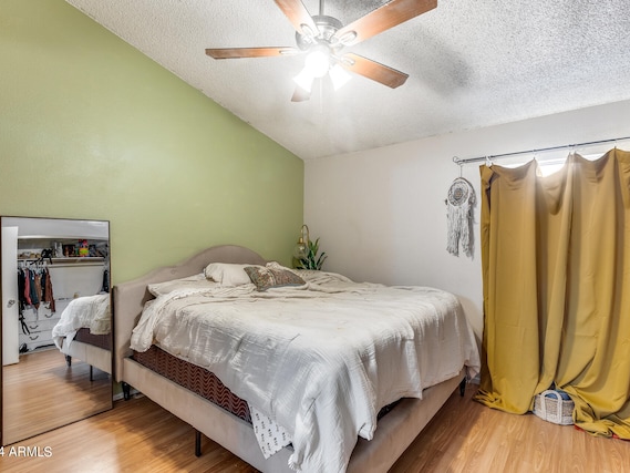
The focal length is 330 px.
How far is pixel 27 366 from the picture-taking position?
2.16 m

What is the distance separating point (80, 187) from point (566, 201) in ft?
11.5

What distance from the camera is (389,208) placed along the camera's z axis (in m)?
3.40

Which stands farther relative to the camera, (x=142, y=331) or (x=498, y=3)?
(x=142, y=331)

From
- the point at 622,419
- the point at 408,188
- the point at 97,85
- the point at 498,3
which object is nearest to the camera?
the point at 498,3

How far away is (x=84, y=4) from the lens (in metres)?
2.35

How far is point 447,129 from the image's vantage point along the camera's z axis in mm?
2940

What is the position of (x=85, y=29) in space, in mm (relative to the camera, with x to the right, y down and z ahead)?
(-1655, -1502, 2439)

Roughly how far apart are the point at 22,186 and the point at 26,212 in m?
0.16

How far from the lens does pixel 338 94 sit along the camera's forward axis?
2775 millimetres

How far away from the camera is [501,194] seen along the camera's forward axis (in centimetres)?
258

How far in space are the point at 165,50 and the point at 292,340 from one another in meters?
2.54

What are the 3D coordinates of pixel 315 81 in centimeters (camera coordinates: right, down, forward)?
(1, -125, 263)

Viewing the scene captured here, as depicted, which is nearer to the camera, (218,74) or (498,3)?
(498,3)

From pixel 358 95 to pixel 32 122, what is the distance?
2.31m

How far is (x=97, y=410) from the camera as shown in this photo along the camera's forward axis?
7.95 feet

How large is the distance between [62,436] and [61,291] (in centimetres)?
92

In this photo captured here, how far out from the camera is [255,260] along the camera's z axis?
11.6ft

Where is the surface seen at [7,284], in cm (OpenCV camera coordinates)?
(-189, 29, 210)

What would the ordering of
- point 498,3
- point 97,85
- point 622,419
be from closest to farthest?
point 498,3 < point 622,419 < point 97,85

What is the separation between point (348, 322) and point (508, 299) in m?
1.59

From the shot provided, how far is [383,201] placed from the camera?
345 centimetres

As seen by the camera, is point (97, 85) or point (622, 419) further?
point (97, 85)
